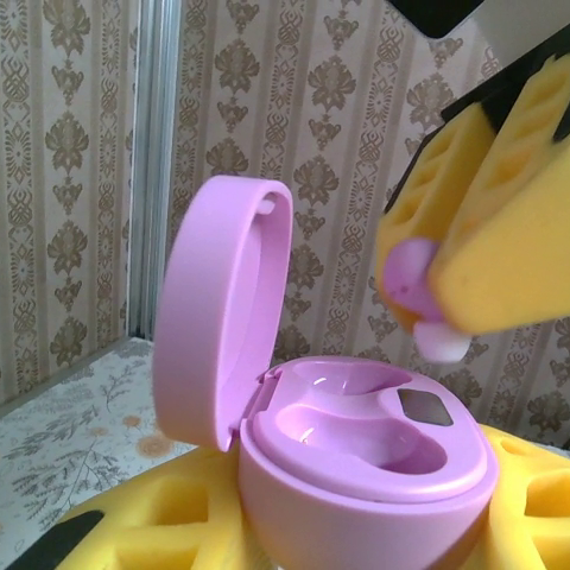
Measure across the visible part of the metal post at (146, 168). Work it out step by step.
Physical size ≈ 5.4 cm
Edge pixels: (133, 168), (170, 170)
Size in pixels = √((170 − 133)² + (170 − 168)²) = 37 px
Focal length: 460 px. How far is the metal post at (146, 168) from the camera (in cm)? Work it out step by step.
Distance from the camera = focal length × physical size ÷ size in pixels = 460 × 5.4 ÷ 37 = 67.1 cm
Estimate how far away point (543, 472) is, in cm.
6.9
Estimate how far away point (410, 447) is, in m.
0.072
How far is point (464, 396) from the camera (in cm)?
72.9
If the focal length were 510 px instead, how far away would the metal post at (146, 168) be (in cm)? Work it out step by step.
Distance from the camera = focal length × physical size ÷ size in pixels = 510 × 5.4 ÷ 37 = 74.4 cm
